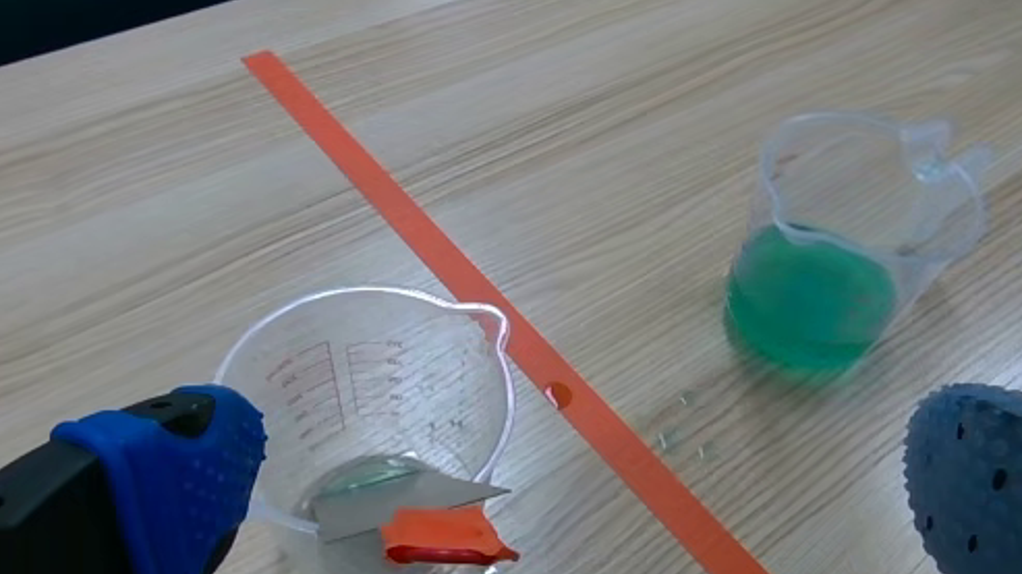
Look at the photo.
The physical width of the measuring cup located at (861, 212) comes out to 8.5 cm.
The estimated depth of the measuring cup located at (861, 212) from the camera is 38.3 cm.
